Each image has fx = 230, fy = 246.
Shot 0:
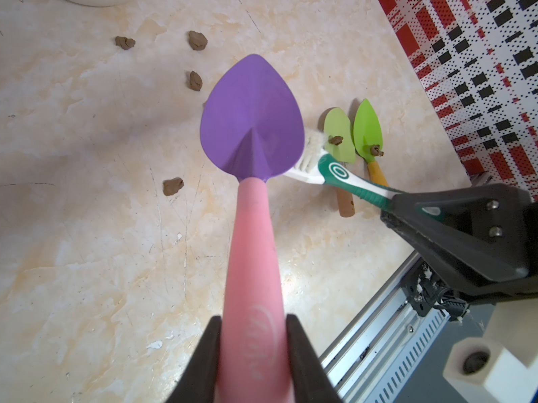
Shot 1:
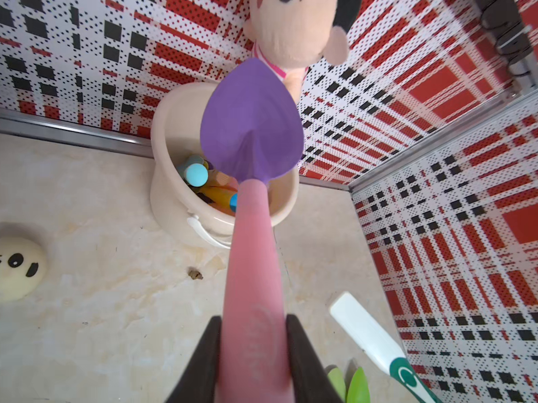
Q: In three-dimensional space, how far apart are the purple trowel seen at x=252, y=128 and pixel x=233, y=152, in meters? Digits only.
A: 0.019
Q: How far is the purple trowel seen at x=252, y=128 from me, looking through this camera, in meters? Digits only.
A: 0.145
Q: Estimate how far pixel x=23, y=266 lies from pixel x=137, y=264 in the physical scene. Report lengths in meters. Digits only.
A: 0.128
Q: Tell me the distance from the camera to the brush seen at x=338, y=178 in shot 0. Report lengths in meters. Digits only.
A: 0.185
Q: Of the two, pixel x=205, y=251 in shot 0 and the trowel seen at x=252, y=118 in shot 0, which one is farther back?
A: pixel x=205, y=251 in shot 0
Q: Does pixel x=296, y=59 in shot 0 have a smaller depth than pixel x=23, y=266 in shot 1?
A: No
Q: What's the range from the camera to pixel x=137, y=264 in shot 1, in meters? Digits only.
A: 0.340
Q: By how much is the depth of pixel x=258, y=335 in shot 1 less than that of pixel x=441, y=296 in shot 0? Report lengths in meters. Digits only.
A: 0.380
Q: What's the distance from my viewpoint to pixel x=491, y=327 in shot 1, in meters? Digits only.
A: 0.571
